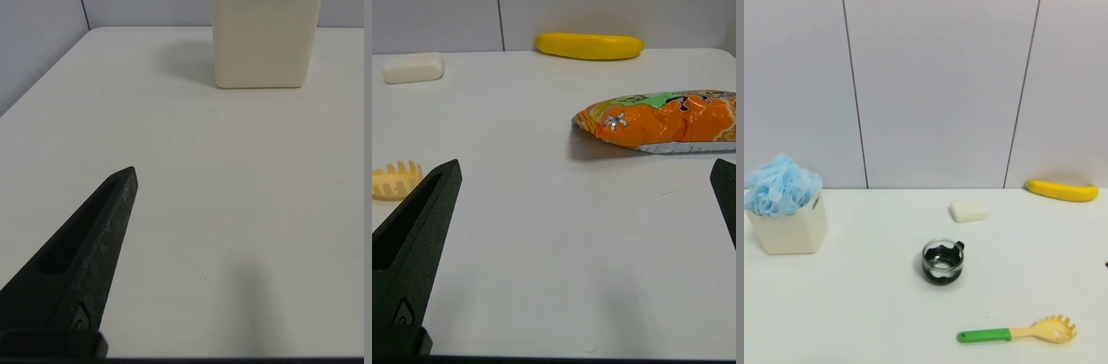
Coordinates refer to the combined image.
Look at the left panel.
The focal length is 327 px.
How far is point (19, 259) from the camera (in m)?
0.21
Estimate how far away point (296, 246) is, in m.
0.23
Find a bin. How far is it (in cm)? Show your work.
Location: (264, 46)
Edge pixels: (213, 44), (312, 44)
Size in pixels = 312 − 213 = 99 px
Real size ≈ 10.8 cm
Distance = focal length × real size / size in pixels = 327 × 10.8 / 99 = 35.7 cm
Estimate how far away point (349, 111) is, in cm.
35.7
